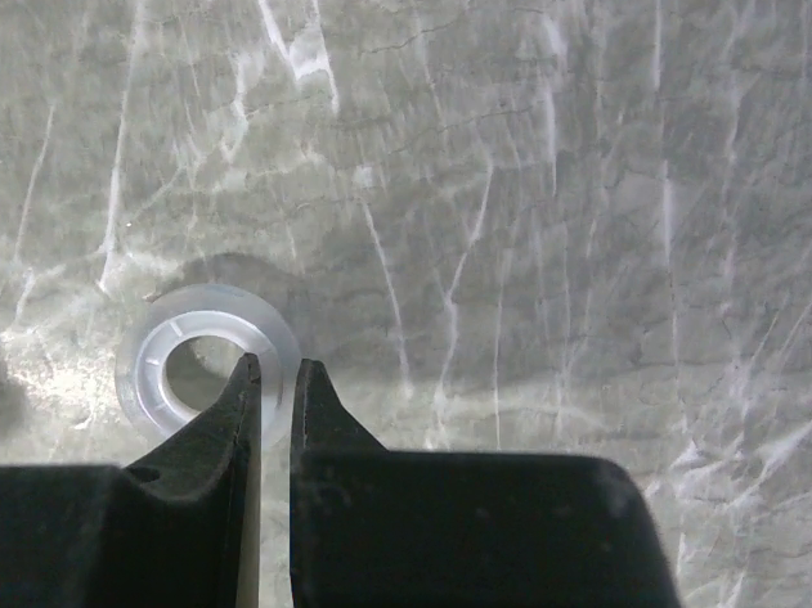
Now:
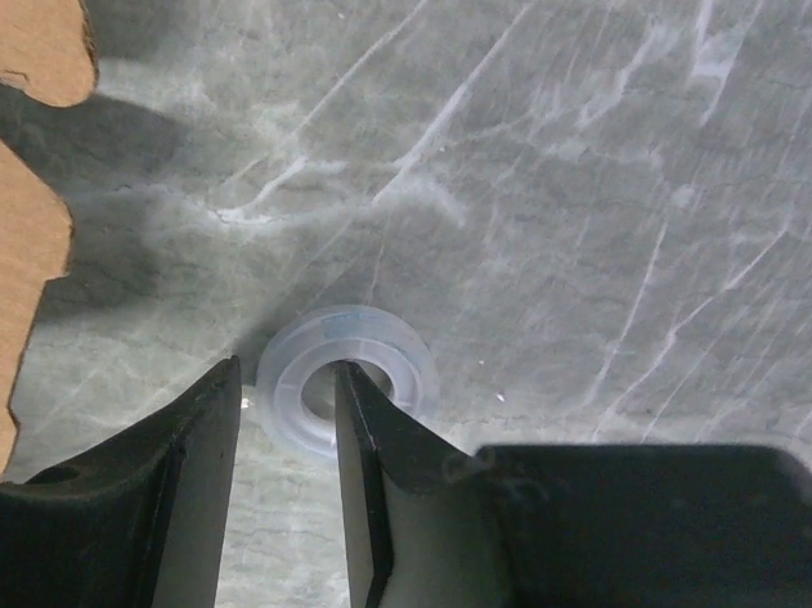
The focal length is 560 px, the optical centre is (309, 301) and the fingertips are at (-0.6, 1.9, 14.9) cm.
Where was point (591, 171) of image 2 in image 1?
[263, 190]
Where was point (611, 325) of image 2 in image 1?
[380, 315]
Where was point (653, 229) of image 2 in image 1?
[356, 215]
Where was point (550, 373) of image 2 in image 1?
[351, 378]
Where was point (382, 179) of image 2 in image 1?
[98, 265]
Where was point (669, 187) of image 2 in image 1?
[345, 173]
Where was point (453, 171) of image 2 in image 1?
[148, 237]
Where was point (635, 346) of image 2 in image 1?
[419, 326]
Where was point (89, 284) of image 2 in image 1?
out of view
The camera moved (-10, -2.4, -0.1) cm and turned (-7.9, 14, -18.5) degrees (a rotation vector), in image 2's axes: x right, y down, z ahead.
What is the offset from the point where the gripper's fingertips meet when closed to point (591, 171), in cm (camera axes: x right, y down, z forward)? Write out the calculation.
Match in image 1: (263, 190)
Lens distortion: small
Corrected for the turn = (263, 190) rotated by (7.9, -14, 18.5) degrees = (172, 68)
Disparity in x = 172 − 591 = -419 px
Pixels from centre = 172 − 309 = -137 px
Depth = (focal length × move right − pixels from centre × move ahead) / disparity = (560 × (-10) − (-137) × (-0.1)) / (-419) = (-5600 − 13.7) / (-419) = -5613.7 / (-419) = 13.4 cm
Right of the camera = (x − centre x) × depth / focal length = (591 − 309) × 13.4 / 560 = 6.7 cm
Down from the camera = (y − centre y) × depth / focal length = (171 − 301) × 13.4 / 560 = -3.1 cm
Offset = (right, down, depth) − fingertips = (6.7, -3.1, 13.4) − (-0.6, 1.9, 14.9) = (7.3, -5.0, -1.5) cm
Between the fingers? no
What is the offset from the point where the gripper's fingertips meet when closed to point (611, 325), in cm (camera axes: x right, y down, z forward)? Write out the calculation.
Match in image 1: (380, 315)
Lens distortion: small
Corrected for the turn = (380, 315) rotated by (7.9, -14, 18.5) degrees = (249, 238)
Disparity in x = 249 − 611 = -362 px
Pixels from centre = 249 − 309 = -60 px
Depth = (focal length × move right − pixels from centre × move ahead) / disparity = (560 × (-10) − (-60) × (-0.1)) / (-362) = (-5600 − 6) / (-362) = -5606 / (-362) = 15.5 cm
Right of the camera = (x − centre x) × depth / focal length = (611 − 309) × 15.5 / 560 = 8.4 cm
Down from the camera = (y − centre y) × depth / focal length = (325 − 301) × 15.5 / 560 = 0.7 cm
Offset = (right, down, depth) − fingertips = (8.4, 0.7, 15.5) − (-0.6, 1.9, 14.9) = (9.0, -1.2, 0.6) cm
Between the fingers? no
